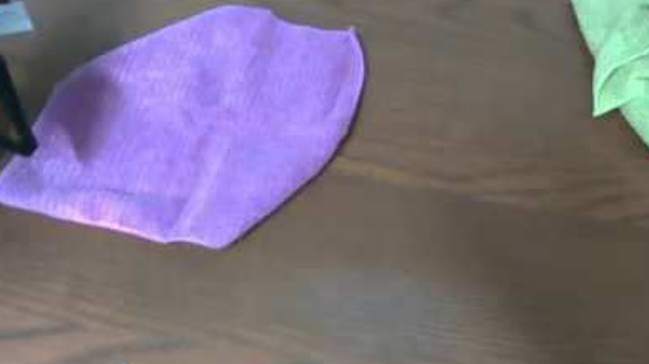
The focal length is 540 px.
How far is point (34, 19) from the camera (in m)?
0.586
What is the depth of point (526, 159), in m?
0.543
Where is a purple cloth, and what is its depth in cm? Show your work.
Location: (191, 127)
Edge pixels: (56, 90), (332, 153)
Size in pixels = sqrt((332 - 56)^2 + (153 - 90)^2) = 283 px
Physical size: about 28.0 cm
Distance = focal length * physical size / size in pixels = 540 * 28.0 / 283 = 53.4 cm
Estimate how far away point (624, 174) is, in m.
0.544
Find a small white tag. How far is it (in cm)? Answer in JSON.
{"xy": [0, 20], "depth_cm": 43.2}
